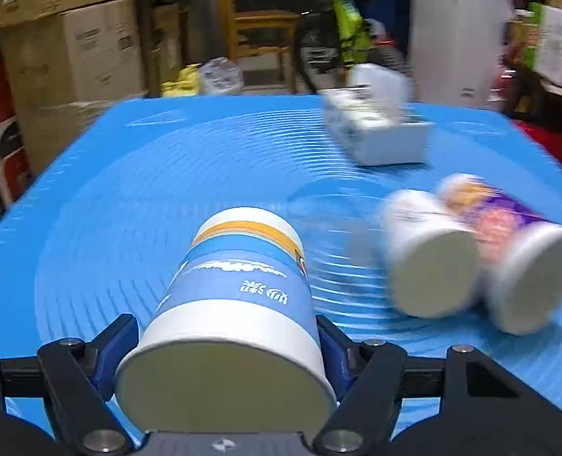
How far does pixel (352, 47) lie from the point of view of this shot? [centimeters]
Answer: 115.7cm.
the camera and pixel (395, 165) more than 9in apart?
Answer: Yes
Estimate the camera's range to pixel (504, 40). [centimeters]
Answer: About 121.3cm.
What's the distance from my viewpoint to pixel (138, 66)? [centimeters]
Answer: Estimated at 118.9cm.
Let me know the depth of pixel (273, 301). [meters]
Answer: Close to 0.111m.
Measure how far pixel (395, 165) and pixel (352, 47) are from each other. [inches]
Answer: Just about 34.4in.
